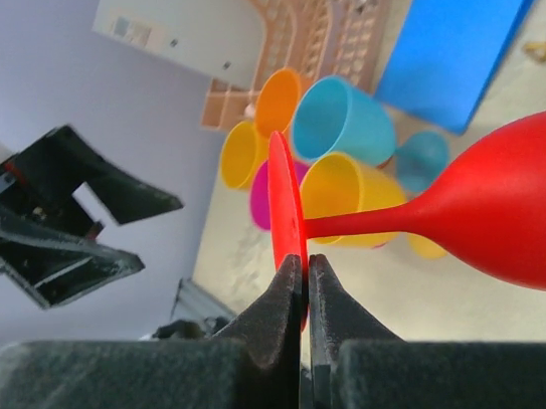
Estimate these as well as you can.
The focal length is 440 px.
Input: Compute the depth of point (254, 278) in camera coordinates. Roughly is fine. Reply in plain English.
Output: Somewhere near 76 cm.
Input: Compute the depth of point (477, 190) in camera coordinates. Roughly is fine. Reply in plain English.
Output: Somewhere near 15 cm.
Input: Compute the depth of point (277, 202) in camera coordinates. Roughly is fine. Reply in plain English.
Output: Somewhere near 18 cm.
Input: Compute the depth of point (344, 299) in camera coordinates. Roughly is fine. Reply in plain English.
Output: Somewhere near 10 cm.
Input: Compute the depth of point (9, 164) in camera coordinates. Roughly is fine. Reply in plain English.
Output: Somewhere near 36 cm.
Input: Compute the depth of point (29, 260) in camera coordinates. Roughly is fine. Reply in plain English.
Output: Somewhere near 33 cm.
